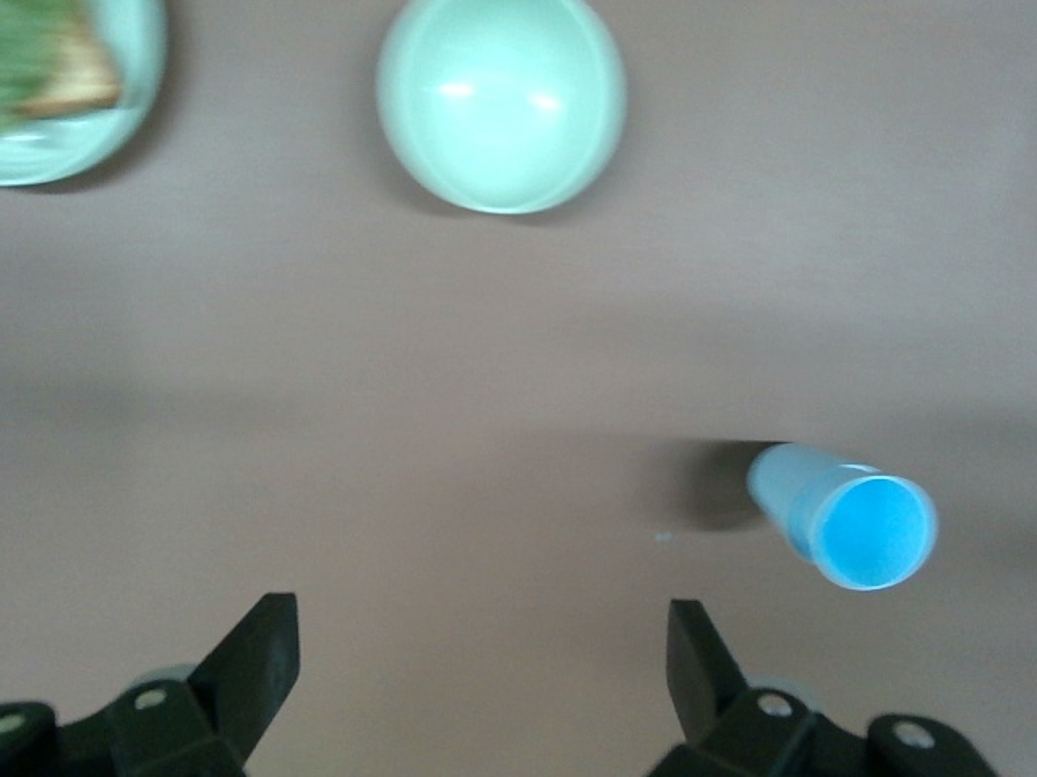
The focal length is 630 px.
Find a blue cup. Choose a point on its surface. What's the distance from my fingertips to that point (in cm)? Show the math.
Where the fingertips would meet: pixel (484, 632), depth ≈ 16.4 cm
Blue cup: pixel (859, 522), depth ≈ 41.2 cm
Ahead = object depth − fingertip depth = 41.2 − 16.4 = 24.8 cm
Right of the fingertips ≈ 23.2 cm
Down from the fingertips ≈ 2.1 cm
Straight-line distance = √(ahead² + right² + down²) = √(24.8² + 23.2² + 2.1²) = 34.0 cm
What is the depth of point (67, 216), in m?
0.405
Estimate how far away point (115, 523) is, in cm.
45.5
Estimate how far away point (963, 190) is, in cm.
46.3
